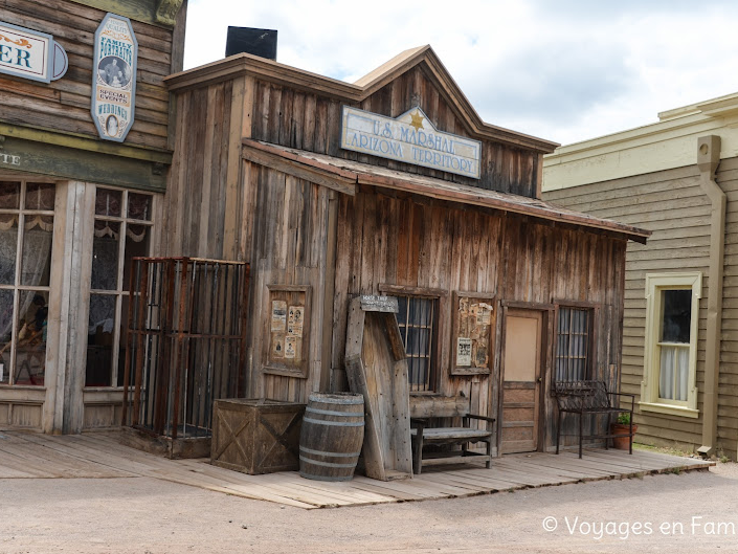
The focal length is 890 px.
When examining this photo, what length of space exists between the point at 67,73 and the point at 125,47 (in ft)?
2.71

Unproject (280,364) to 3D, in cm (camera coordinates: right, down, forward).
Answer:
(-96, 94, 956)

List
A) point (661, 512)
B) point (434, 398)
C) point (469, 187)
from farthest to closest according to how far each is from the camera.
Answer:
point (469, 187)
point (434, 398)
point (661, 512)

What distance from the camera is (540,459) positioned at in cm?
1095

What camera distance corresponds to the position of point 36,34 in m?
10.1

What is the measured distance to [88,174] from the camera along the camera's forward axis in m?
10.5

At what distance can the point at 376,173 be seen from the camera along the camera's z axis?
389 inches

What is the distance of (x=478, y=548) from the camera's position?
6.44 m

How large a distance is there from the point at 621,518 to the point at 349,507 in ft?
7.97

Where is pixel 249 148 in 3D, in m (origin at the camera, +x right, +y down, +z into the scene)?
(-1.34, -1.44, 9.97)

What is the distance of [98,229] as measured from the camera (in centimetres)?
1067

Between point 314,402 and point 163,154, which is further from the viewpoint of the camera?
point 163,154

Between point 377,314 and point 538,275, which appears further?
point 538,275

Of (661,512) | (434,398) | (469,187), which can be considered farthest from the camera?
(469,187)

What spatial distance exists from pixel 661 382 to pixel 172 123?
869cm

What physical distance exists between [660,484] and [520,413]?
194cm

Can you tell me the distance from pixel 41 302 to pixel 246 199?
277 cm

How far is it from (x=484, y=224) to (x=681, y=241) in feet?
15.6

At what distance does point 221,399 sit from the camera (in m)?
9.25

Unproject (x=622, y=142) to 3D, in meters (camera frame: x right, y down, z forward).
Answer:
(4.36, -2.30, 15.35)

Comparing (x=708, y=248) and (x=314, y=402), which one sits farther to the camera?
(x=708, y=248)

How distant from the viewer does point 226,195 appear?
33.7 feet

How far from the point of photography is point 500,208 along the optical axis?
33.4 feet
